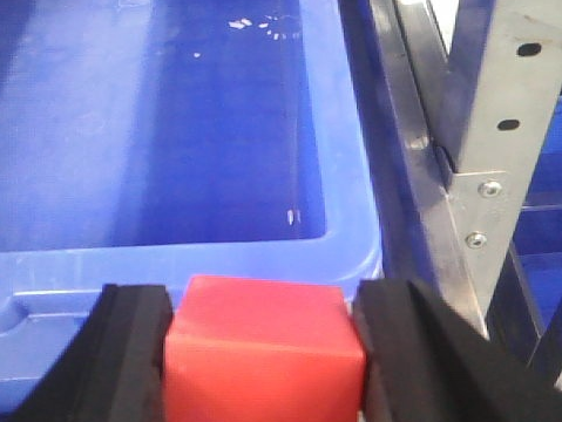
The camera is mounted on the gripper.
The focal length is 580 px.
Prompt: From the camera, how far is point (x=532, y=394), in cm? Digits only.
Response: 7.6

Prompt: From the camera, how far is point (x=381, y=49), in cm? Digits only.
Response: 48.3

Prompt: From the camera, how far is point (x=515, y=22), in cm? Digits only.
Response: 29.0

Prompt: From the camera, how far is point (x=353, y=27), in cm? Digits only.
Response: 52.3

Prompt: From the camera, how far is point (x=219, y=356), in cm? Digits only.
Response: 9.4

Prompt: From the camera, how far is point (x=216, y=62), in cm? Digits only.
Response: 48.7

